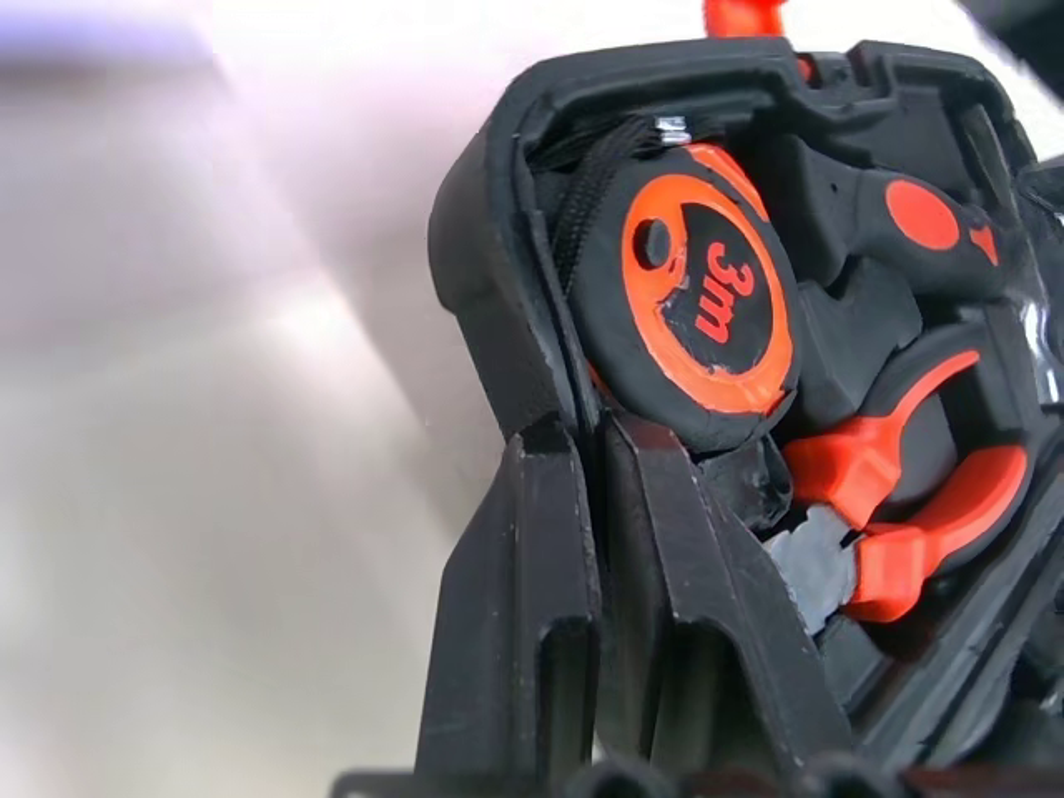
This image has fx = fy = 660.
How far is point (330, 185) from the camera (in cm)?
15.2
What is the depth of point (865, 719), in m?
0.127
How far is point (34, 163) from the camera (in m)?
0.128
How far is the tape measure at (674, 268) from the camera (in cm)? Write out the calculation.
Actual size ≈ 5.3 cm
Edges: (638, 159), (734, 448)
Size in pixels = √((734 − 638)² + (448 − 159)²) = 305 px
Distance = focal length × actual size / size in pixels = 660 × 5.3 / 305 = 11.5 cm
